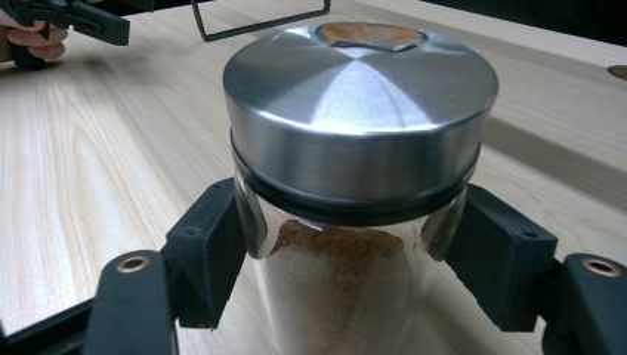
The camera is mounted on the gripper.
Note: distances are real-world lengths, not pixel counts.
**Question:** Checking: how far is the spot at pixel (x=358, y=314) from the spot at pixel (x=255, y=175)? No need to be exact.
**Answer:** about 43 millimeters

**Question:** How far does the camera sit from the jar seen at (x=360, y=111)? No need to be exact.
**Answer:** about 56 millimeters

**Question:** the depth at the spot at pixel (x=213, y=67)? No need to be exact.
**Answer:** about 361 millimeters

